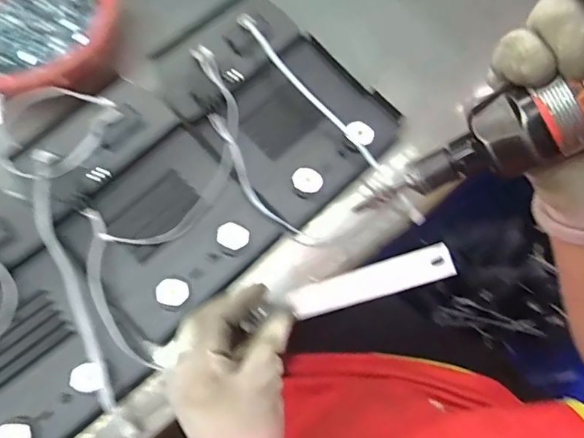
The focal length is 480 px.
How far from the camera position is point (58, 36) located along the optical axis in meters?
0.48

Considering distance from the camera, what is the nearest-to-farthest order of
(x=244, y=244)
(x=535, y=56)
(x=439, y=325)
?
(x=535, y=56), (x=244, y=244), (x=439, y=325)

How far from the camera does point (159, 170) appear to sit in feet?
1.50

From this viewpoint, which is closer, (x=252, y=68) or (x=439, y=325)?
(x=252, y=68)

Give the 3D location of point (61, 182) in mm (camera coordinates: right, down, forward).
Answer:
(-204, -32, 431)

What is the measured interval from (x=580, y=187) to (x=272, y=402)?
222 millimetres

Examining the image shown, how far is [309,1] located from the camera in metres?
0.49

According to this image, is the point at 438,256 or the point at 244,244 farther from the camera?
the point at 244,244

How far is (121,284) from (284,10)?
313 millimetres

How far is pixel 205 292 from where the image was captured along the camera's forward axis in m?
0.42

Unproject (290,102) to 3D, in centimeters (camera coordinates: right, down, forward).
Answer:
(-0.2, -12.2, 50.8)

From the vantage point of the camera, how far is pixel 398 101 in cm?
48.6

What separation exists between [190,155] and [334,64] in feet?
0.56

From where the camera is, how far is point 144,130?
0.46 meters

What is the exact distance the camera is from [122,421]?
385 mm

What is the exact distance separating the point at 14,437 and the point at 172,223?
208 mm

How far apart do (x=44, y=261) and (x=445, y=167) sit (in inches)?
13.99

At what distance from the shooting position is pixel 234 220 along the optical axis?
434 millimetres

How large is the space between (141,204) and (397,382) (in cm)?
29.1

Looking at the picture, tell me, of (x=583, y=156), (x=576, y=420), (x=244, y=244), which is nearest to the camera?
(x=583, y=156)

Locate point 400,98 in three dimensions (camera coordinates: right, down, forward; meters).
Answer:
(0.109, -0.121, 0.486)

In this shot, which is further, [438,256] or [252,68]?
[252,68]

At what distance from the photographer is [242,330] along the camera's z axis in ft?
1.12
